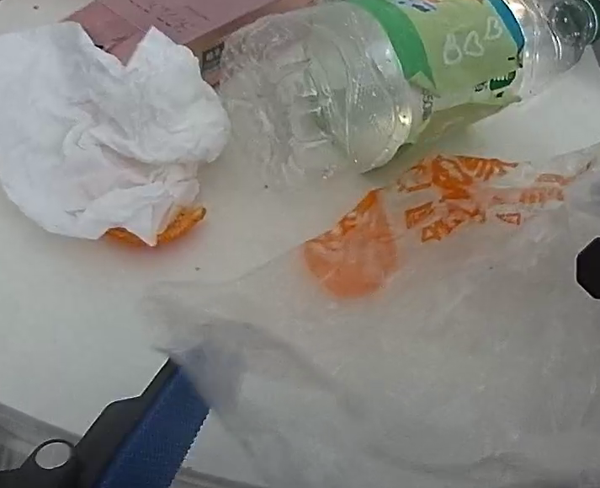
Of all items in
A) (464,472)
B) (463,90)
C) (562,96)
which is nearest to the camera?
(464,472)

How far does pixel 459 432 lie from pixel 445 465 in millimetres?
11

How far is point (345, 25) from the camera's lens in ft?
0.533

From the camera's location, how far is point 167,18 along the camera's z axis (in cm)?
20.6

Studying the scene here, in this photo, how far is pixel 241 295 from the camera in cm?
17.1

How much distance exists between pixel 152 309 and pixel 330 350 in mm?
61

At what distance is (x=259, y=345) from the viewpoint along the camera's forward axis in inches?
6.31

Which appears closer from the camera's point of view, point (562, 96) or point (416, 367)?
point (416, 367)

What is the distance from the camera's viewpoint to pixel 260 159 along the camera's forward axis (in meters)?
0.201

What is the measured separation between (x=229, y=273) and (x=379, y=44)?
0.303 feet

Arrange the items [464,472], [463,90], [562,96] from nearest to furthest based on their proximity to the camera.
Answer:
1. [464,472]
2. [463,90]
3. [562,96]

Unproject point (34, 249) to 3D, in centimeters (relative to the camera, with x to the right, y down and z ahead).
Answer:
(-10.1, 0.4, 17.7)

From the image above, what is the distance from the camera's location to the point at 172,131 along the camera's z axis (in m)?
0.169

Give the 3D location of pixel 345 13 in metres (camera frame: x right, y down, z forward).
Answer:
(0.013, -0.078, 0.164)

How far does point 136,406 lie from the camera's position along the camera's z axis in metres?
0.096

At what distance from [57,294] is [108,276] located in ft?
0.068

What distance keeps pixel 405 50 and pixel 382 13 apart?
16 mm

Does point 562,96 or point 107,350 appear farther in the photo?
point 562,96

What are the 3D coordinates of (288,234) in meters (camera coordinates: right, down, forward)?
(-0.004, -0.003, 0.188)

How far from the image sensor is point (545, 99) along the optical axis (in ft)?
0.830

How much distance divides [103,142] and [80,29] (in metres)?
0.047

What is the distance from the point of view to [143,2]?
0.211m

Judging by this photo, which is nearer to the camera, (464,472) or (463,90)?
(464,472)
